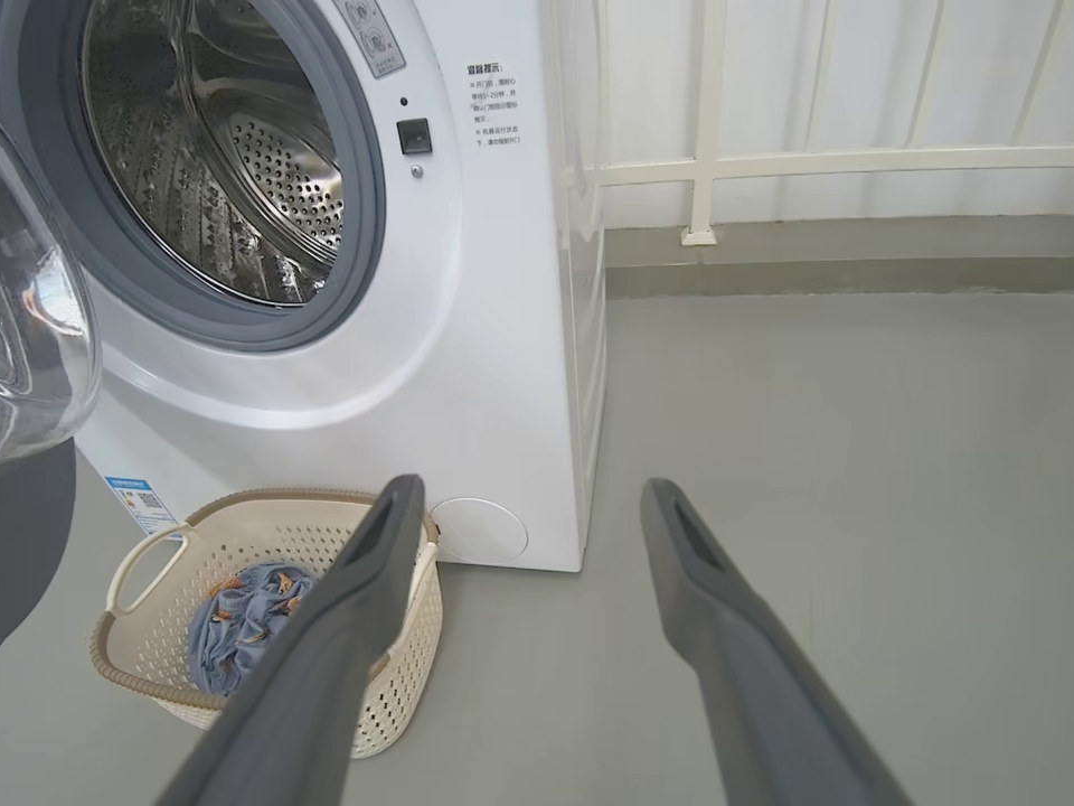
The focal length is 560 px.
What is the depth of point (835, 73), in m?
0.95
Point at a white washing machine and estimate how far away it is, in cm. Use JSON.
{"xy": [299, 322], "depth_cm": 47.7}
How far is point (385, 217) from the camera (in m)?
0.40
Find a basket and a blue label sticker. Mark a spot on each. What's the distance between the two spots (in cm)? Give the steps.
Basket: pixel (264, 524), depth ~ 59.2 cm
Blue label sticker: pixel (135, 494), depth ~ 65.1 cm
Offset across the image ~ 18.2 cm
Depth offset = 65.1 - 59.2 = 5.9 cm
Total distance = sqrt(offset across the image**2 + depth offset**2) = sqrt(18.2**2 + 5.9**2) = 19.1 cm
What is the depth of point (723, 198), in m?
1.17
